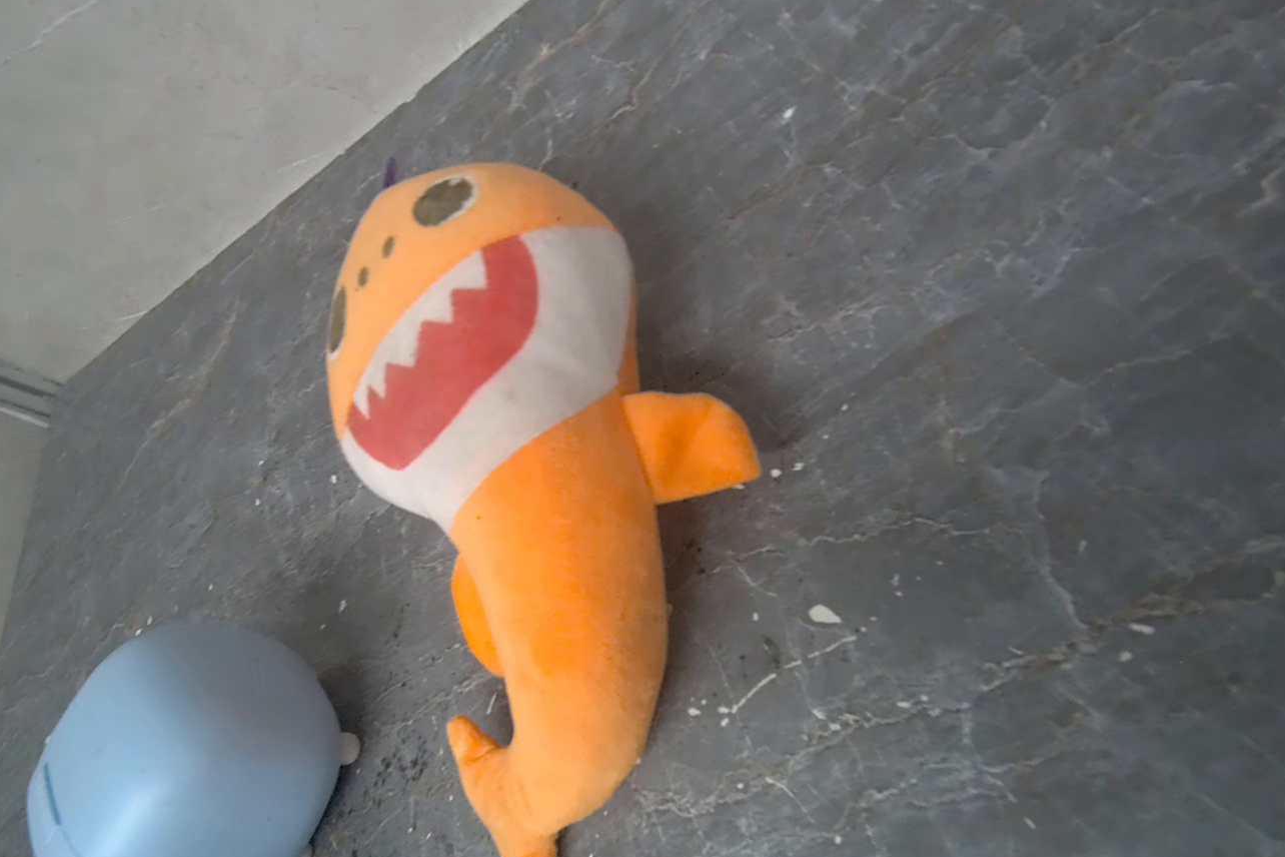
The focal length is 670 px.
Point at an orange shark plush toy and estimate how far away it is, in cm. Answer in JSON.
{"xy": [494, 416], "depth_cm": 18.9}
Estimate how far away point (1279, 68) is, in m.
0.171
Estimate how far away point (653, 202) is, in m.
0.280
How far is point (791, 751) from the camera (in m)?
0.198
